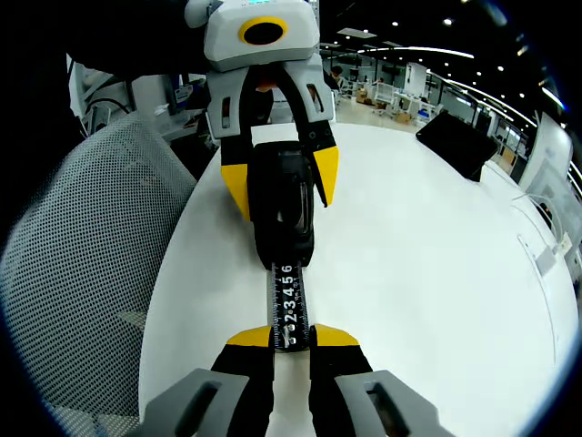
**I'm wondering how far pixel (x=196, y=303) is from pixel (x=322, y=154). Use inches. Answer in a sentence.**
It comes to 6.0 inches.

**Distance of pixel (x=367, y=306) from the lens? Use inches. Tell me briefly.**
5.2 inches from the camera.

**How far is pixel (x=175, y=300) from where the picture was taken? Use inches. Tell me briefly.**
Around 5.3 inches.

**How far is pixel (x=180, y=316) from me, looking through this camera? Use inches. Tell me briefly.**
5.0 inches, roughly.

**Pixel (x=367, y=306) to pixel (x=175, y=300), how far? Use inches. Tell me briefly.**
About 6.2 inches.

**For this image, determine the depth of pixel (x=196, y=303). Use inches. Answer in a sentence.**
It's roughly 5.3 inches from the lens.

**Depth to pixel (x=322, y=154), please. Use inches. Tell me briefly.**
5.4 inches.

